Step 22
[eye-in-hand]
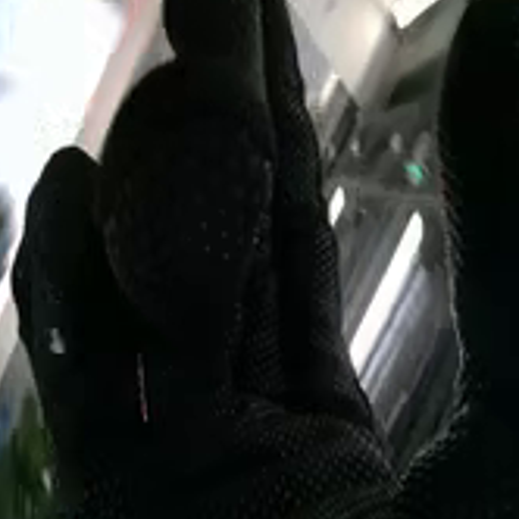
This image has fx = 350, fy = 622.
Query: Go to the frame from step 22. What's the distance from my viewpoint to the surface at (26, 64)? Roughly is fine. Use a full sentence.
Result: From where the picture was taken, the surface at (26, 64) is about 21 centimetres away.
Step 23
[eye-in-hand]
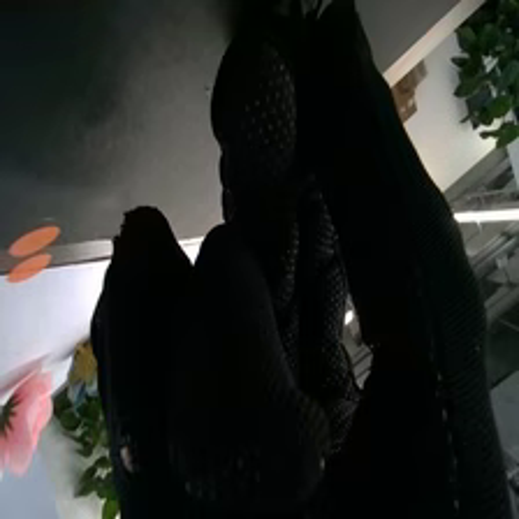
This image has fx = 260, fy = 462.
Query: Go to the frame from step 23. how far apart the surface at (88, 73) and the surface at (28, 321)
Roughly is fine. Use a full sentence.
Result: The distance of the surface at (88, 73) from the surface at (28, 321) is about 13 centimetres.
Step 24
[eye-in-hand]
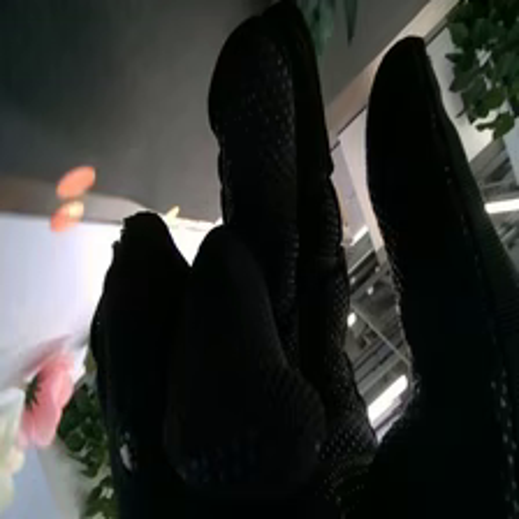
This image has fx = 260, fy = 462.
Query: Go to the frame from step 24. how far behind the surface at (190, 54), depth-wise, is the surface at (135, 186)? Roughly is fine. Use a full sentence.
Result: The extra depth of the surface at (135, 186) over the surface at (190, 54) is 4 centimetres.
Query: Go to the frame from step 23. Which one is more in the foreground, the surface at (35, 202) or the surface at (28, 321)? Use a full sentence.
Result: Of the surface at (35, 202) and the surface at (28, 321), the shallower in depth is the surface at (35, 202).
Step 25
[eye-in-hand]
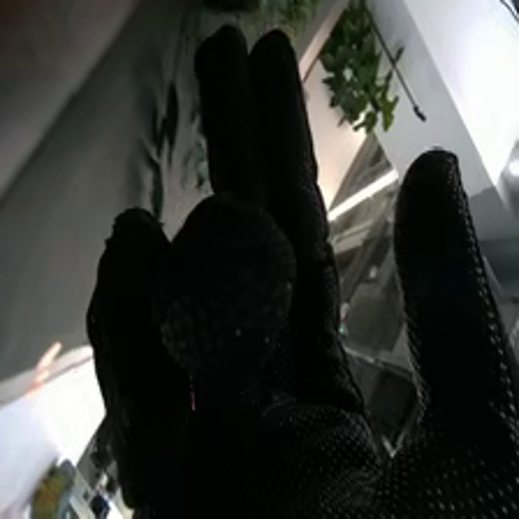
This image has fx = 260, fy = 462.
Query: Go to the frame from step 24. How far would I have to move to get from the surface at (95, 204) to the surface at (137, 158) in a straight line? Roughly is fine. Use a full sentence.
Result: Taking depth into account, the surface at (95, 204) and the surface at (137, 158) are 3 centimetres apart.
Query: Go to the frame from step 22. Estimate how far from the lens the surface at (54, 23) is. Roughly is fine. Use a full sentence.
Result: Along the camera's viewing axis, the surface at (54, 23) is 22 centimetres out.
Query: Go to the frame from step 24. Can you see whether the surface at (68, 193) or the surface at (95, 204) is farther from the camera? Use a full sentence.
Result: Of the surface at (68, 193) and the surface at (95, 204), the more remote from the camera is the surface at (95, 204).
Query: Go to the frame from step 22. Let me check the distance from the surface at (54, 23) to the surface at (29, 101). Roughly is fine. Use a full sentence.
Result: The 3D distance between the surface at (54, 23) and the surface at (29, 101) comes to 3 centimetres.
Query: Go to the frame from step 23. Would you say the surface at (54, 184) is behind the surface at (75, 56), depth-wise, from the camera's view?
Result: Yes.
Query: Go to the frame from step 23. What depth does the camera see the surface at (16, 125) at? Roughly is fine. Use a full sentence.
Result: The z-distance from the camera to the surface at (16, 125) is 6 centimetres.
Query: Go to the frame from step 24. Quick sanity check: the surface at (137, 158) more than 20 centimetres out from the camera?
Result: No.
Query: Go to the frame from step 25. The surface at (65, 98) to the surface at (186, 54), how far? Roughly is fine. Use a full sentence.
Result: distance from the surface at (65, 98) to the surface at (186, 54) is roughly 5 centimetres
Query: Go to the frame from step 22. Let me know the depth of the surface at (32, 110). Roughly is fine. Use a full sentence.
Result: The estimated depth of the surface at (32, 110) from the camera is 23 centimetres.
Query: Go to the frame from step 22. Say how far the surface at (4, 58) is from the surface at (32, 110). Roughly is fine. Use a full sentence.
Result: The distance of the surface at (4, 58) from the surface at (32, 110) is about 4 centimetres.
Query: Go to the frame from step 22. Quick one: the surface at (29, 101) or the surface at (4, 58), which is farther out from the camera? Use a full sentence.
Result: Between the surface at (4, 58) and the surface at (29, 101), the object deeper in the scene is the surface at (29, 101).
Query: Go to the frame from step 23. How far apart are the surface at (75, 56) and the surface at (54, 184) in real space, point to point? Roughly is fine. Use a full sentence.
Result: The estimated distance from the surface at (54, 184) to the surface at (75, 56) is 4 centimetres.
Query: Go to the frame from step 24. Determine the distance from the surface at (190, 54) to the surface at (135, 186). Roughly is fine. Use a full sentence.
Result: distance from the surface at (190, 54) to the surface at (135, 186) is roughly 6 centimetres
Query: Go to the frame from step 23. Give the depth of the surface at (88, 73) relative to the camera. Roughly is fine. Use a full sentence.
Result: The surface at (88, 73) has a depth from the camera of 7 centimetres.
